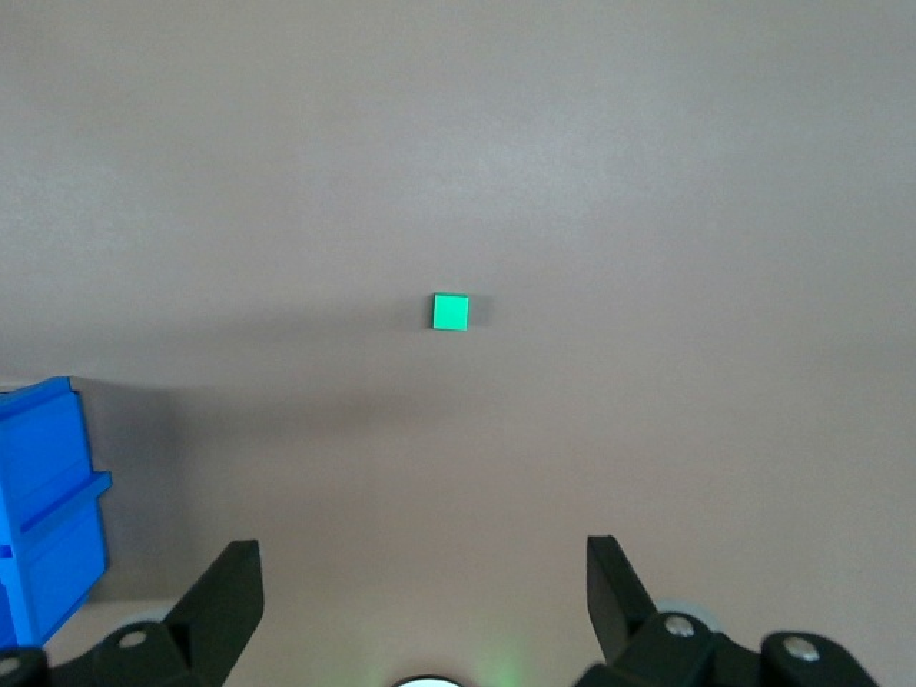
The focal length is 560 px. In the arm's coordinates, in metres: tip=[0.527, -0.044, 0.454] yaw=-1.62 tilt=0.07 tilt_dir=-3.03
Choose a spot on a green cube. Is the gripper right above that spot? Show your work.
Green cube: at (450, 307)
Spot straight below the gripper: (442, 326)
Error right in the image: about 0.009 m
Error up in the image: about 0.020 m
Image right, in the arm's axes = (cos(yaw), sin(yaw)) = (cos(-1.62), sin(-1.62)) = (-0.049, -0.999)
Image up, in the arm's axes = (-sin(yaw), cos(yaw)) = (0.999, -0.049)
Move = error right * image right + error up * image up = 0.009 * (-0.049, -0.999) + 0.020 * (0.999, -0.049) = (0.020, -0.010) m
Target = tip + move = (0.527, -0.044) + (0.020, -0.010) = (0.547, -0.054) m
Distance to move = sqrt(0.020^2 + (-0.010)^2) = 0.022 m
Lined up (within 0.02 m)? 0.022 >= 0.02, so no
